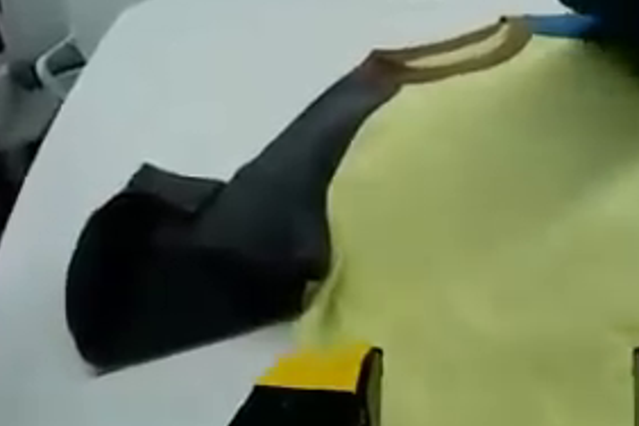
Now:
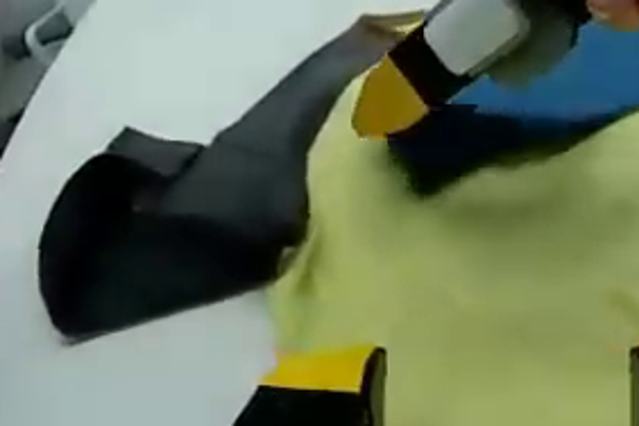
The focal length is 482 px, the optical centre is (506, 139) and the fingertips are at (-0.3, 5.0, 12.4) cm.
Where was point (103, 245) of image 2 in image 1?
[129, 280]
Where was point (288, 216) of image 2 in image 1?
[311, 250]
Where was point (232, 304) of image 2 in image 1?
[258, 336]
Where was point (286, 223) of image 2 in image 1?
[309, 257]
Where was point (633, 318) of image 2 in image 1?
out of view
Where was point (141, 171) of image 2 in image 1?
[166, 207]
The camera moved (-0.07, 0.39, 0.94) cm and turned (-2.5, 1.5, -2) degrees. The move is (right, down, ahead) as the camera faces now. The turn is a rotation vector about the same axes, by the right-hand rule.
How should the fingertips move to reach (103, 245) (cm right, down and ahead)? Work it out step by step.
Match in image 1: (129, 280)
Lens distortion: too large to triangulate
Depth by eye ~ 17.4 cm
Right of the camera ~ -20.3 cm
Down from the camera ~ 5.4 cm
From the fingertips = (right, down, depth) - fingertips = (-20.3, 5.4, 17.4) - (-0.3, 5.0, 12.4) = (-20.0, 0.4, 5.0) cm
Would closing now pinch that exact spot? no
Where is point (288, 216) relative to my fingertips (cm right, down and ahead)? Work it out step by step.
Match in image 1: (311, 250)
Lens distortion: too large to triangulate
Depth by eye ~ 18.5 cm
Right of the camera ~ -9.1 cm
Down from the camera ~ 3.2 cm
From the fingertips = (right, down, depth) - fingertips = (-9.1, 3.2, 18.5) - (-0.3, 5.0, 12.4) = (-8.8, -1.8, 6.1) cm
Would closing now pinch that exact spot? no
